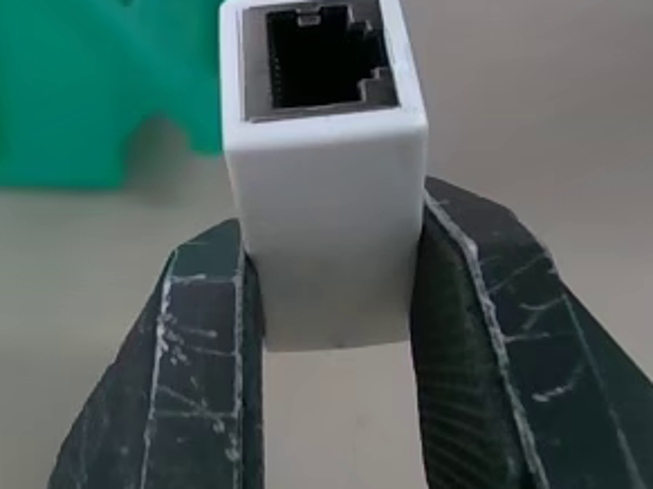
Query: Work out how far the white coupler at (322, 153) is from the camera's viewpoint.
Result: 7.5 cm
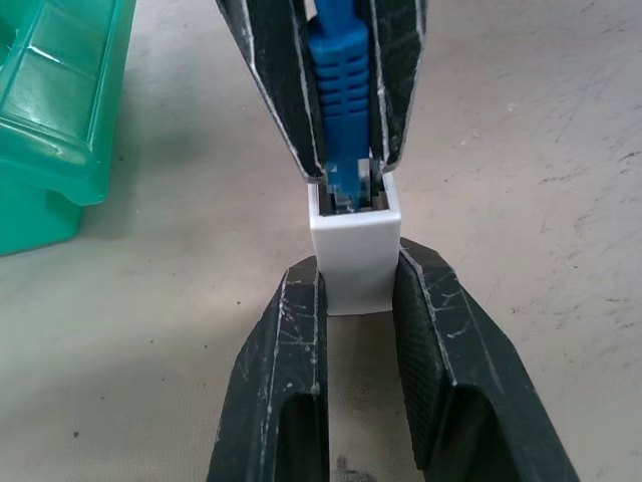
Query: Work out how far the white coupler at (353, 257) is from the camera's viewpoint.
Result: 7.9 cm
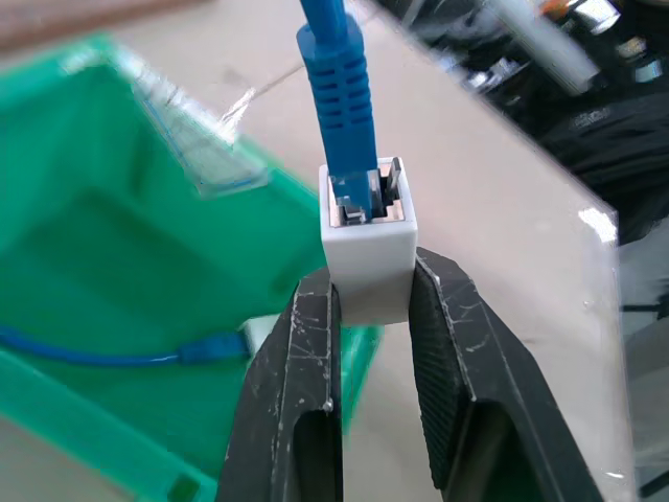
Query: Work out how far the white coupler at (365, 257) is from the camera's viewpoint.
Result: 7.8 cm
